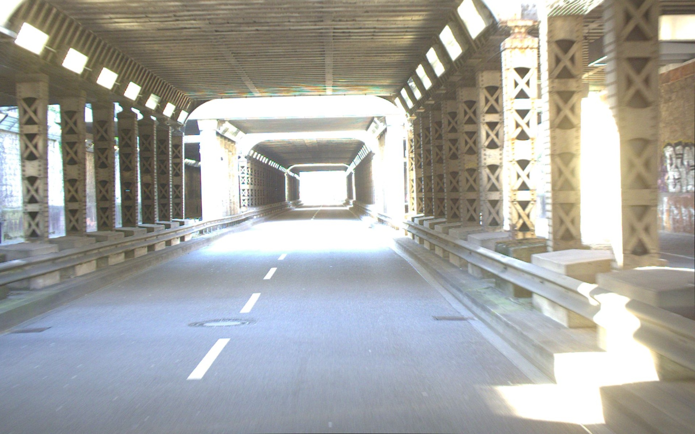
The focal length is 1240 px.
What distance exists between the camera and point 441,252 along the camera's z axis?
2626 cm

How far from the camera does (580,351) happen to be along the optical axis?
1059cm

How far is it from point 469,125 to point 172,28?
238 inches

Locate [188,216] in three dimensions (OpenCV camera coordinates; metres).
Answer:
(-5.13, 0.12, 40.66)

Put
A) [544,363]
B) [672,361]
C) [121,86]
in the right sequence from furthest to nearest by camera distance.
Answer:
[121,86] > [544,363] > [672,361]

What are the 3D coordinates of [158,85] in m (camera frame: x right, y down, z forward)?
(-4.82, -3.25, 32.02)

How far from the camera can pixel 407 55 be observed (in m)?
29.8

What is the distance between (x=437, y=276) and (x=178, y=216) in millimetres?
16993

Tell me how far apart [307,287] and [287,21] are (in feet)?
19.0

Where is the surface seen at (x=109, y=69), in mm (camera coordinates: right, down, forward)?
(-4804, -2893, 25247)

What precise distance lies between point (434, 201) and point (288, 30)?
13.9 m

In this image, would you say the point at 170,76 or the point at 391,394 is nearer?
the point at 391,394

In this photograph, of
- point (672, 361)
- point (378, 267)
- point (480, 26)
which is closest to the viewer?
point (672, 361)

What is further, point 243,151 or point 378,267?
point 243,151

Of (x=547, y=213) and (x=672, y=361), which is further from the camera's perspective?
(x=547, y=213)

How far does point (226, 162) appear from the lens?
5158cm

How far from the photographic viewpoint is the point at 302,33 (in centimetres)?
2492

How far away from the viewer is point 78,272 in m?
21.8

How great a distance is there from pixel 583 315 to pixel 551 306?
1.45m

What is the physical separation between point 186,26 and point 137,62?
4.88m

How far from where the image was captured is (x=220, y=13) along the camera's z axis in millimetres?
22066

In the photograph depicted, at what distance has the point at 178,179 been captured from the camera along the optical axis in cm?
3748

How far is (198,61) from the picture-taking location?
29.8 metres
